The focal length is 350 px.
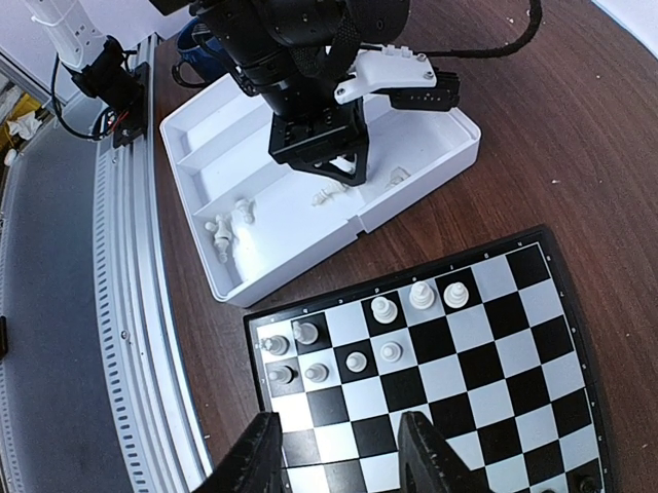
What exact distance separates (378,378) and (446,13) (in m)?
0.455

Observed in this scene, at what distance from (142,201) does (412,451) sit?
44.4 centimetres

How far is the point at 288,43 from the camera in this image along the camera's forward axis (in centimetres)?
16.5

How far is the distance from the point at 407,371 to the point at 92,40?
21.75 inches

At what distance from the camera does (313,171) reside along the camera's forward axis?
286 mm

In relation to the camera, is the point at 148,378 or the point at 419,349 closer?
the point at 419,349

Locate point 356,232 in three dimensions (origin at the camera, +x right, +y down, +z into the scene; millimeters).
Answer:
(19, -10, 305)

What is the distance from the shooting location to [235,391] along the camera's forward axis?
0.301 meters

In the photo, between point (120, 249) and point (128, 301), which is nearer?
point (128, 301)

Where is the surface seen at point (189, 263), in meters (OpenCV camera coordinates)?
(-0.159, 0.021, 0.360)

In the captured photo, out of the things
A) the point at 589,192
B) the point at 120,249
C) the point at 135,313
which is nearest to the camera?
the point at 589,192

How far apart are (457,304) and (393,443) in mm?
120

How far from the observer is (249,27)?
173 millimetres

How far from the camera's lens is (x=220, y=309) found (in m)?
0.332

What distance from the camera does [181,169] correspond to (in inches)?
14.64

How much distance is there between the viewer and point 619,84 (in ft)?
0.961

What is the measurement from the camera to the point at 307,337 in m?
0.271

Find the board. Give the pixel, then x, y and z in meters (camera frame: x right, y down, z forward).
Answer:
(492, 359), at (0.122, 0.089, 0.240)
